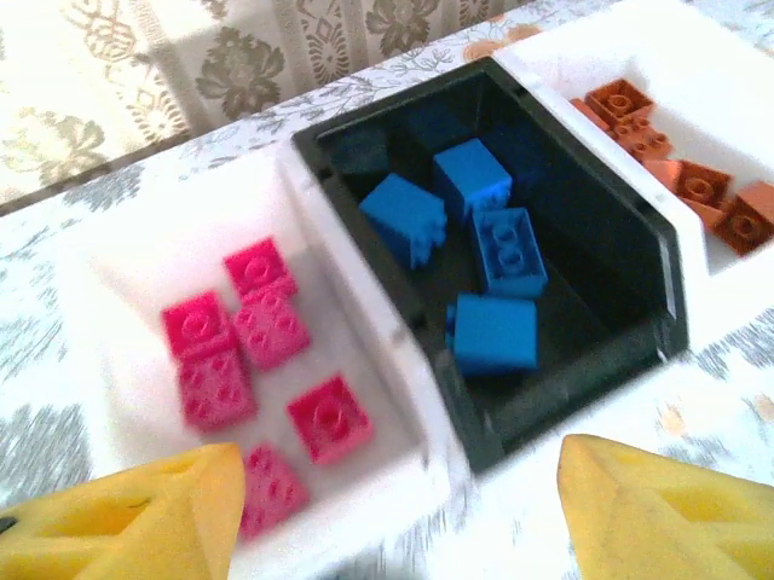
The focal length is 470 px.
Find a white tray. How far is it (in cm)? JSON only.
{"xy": [143, 256], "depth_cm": 23.8}
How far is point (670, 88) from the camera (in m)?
0.29
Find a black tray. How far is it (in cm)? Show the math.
Pixel: (611, 307)
Edge pixels: (428, 83), (599, 396)
Size in the image = sqrt((599 - 428)**2 + (396 - 83)**2) = 357 px
True size ~ 17.9 cm
Depth = focal length * true size / size in the image = 470 * 17.9 / 357 = 23.6 cm
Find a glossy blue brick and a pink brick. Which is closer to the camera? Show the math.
Glossy blue brick: pixel (512, 268), depth ~ 25.3 cm
Pink brick: pixel (331, 423), depth ~ 22.3 cm
Compare the depths: 22.3 < 25.3
Closer: pink brick
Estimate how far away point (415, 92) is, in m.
0.25
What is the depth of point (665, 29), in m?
0.28
